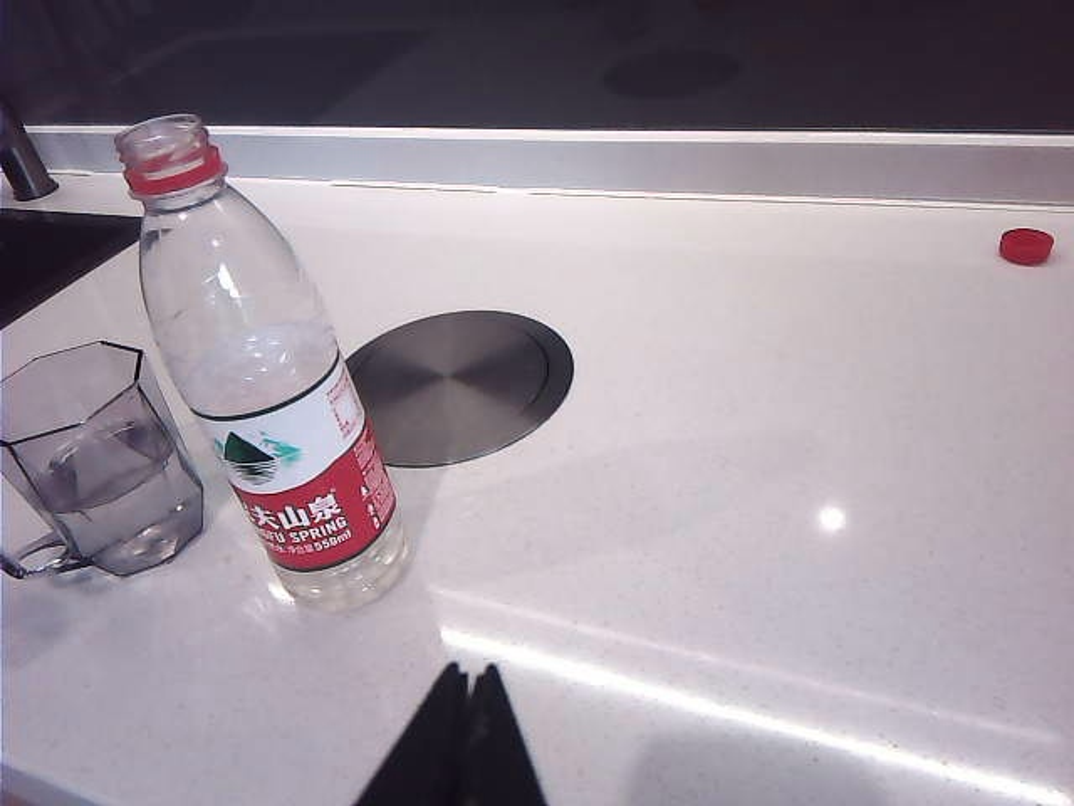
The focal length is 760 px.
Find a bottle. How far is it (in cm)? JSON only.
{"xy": [244, 334], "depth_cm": 27.6}
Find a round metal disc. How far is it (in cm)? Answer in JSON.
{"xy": [457, 385], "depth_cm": 49.9}
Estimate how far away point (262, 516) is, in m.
0.32
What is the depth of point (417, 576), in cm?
38.1
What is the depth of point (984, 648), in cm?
31.6
